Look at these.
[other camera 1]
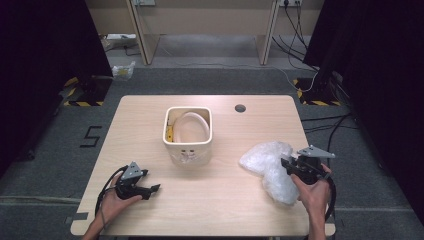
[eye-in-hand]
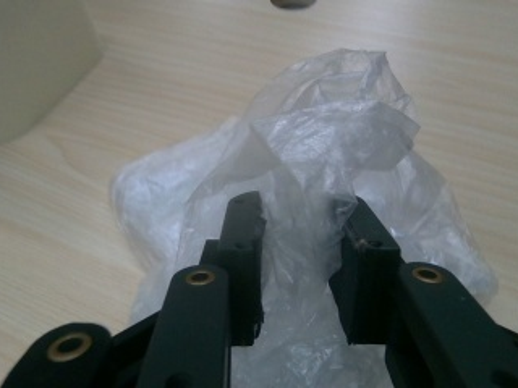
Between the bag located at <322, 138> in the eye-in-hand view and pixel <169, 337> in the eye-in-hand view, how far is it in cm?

6.2 cm.

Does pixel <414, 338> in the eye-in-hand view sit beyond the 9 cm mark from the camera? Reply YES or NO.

NO.

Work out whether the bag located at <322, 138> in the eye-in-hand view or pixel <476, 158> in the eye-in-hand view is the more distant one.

Pixel <476, 158> in the eye-in-hand view.

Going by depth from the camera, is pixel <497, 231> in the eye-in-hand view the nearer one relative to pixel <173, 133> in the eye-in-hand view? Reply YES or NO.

YES.

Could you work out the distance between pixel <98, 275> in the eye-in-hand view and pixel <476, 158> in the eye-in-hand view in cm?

26.0 cm.

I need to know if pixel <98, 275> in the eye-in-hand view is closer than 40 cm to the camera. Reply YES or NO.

YES.

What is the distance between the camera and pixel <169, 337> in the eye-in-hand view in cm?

5.4 cm.

